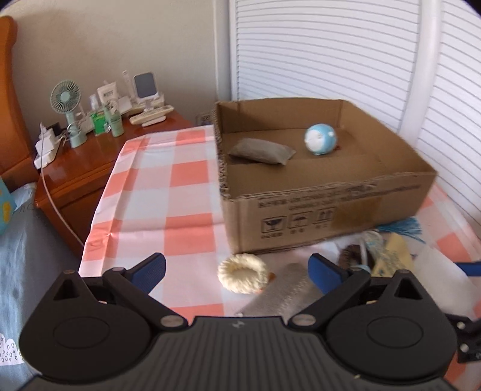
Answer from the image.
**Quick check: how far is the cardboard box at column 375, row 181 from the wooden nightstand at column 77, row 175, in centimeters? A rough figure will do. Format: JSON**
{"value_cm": 56}

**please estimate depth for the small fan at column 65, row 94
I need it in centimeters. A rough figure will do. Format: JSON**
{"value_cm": 45}

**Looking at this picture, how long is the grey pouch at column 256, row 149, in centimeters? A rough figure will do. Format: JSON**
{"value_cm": 8}

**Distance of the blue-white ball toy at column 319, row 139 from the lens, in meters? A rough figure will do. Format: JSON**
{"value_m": 0.29}

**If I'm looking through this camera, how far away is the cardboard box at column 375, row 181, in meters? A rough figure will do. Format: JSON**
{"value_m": 0.17}

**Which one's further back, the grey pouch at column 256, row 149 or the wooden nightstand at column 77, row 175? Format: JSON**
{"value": "wooden nightstand"}

